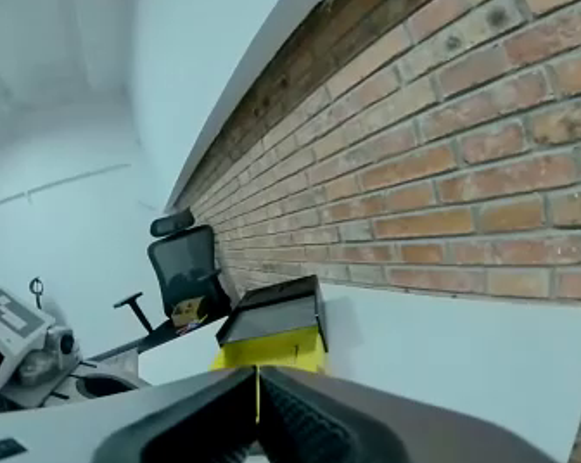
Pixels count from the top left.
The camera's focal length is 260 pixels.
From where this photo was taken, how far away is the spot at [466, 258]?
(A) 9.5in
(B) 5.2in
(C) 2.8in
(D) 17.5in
D
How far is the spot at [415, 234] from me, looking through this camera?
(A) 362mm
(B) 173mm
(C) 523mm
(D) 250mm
C
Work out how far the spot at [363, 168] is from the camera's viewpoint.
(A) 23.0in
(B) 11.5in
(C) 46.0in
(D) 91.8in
A
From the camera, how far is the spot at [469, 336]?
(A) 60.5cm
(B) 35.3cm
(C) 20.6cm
B
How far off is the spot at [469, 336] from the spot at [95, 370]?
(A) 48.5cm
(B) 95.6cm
A
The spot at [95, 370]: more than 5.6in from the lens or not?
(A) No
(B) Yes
B
